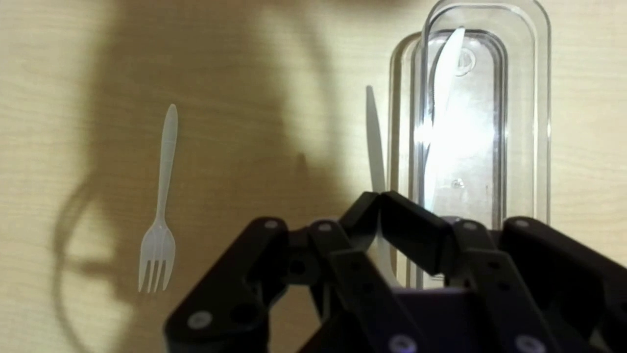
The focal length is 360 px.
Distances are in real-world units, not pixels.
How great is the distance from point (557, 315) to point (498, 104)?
220 mm

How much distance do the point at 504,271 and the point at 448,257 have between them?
0.048 ft

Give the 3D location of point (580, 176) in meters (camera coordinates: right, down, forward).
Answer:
(0.208, -0.001, 0.282)

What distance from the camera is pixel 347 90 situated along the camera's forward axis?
289mm

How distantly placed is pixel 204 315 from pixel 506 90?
0.286m

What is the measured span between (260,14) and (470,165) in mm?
208

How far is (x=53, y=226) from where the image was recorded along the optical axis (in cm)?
29.2

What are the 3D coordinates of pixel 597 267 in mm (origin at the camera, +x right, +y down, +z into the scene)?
(80, 25, 101)

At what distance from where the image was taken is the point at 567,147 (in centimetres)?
28.3

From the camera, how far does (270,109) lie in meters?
0.291

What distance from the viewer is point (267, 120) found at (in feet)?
0.952

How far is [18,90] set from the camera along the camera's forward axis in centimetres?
29.7

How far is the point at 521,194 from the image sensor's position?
28.2 cm

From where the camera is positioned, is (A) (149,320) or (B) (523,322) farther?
(A) (149,320)

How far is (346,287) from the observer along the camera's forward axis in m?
0.091

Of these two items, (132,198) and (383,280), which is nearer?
(383,280)

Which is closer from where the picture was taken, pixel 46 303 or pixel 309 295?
pixel 309 295

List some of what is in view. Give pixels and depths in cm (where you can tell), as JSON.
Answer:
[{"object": "clear tray", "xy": [529, 122]}, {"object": "knife", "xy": [375, 147], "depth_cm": 28.7}, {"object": "fork", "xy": [159, 233], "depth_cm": 28.9}]
